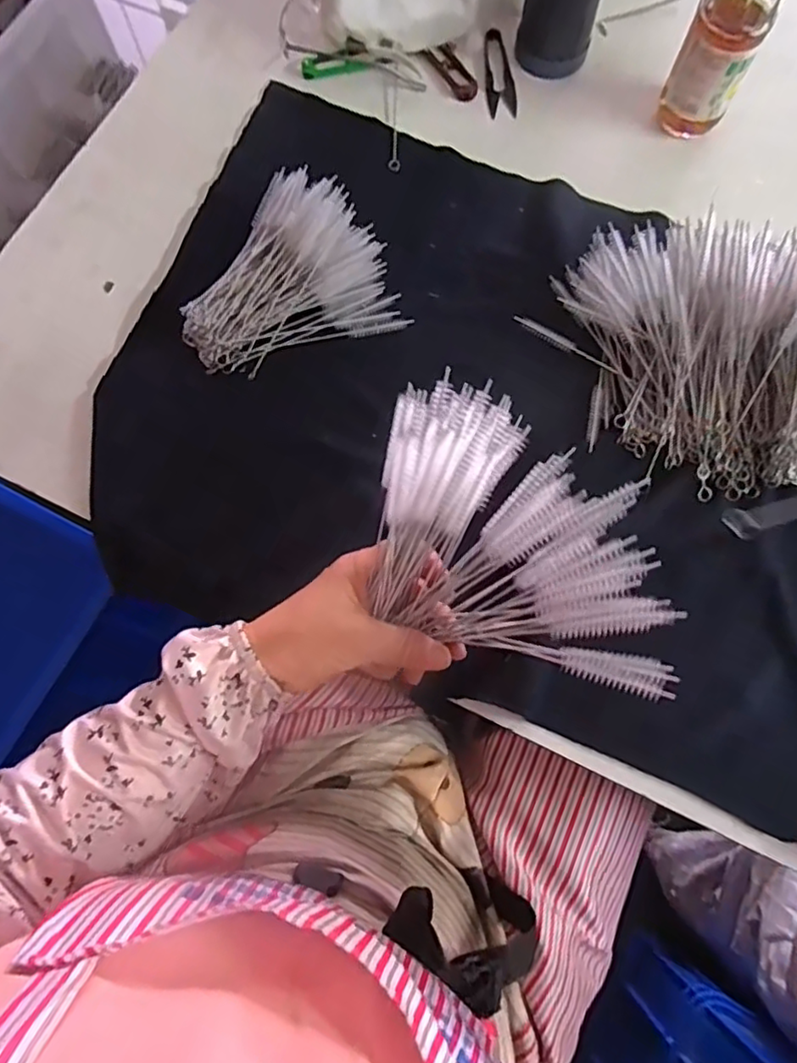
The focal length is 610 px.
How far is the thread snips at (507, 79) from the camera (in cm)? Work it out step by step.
Opposite edges: (499, 31), (510, 114)
True size: about 8.1 cm
Size in the image = sqrt((510 - 499)^2 + (114 - 31)^2) = 84 px
Distance = focal length * true size / size in the image = 610 * 8.1 / 84 = 58.8 cm
